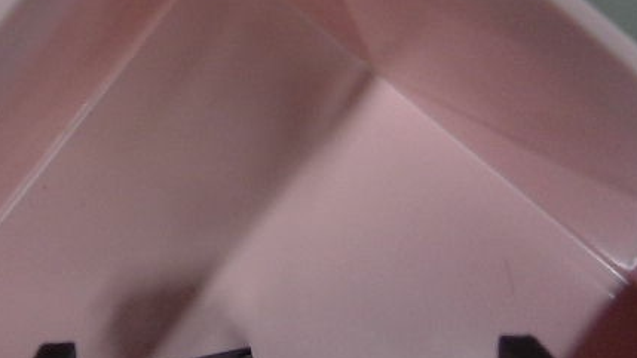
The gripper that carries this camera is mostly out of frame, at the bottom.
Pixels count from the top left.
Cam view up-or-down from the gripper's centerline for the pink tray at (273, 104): Up.
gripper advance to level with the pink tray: 45 mm.
